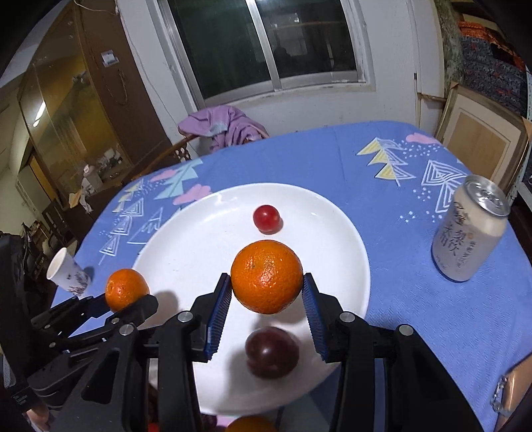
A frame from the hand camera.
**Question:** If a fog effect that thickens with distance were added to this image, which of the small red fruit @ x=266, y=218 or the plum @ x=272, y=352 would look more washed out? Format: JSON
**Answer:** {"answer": "the small red fruit"}

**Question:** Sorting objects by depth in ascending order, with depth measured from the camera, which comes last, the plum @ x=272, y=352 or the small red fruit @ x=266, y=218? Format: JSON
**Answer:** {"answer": "the small red fruit"}

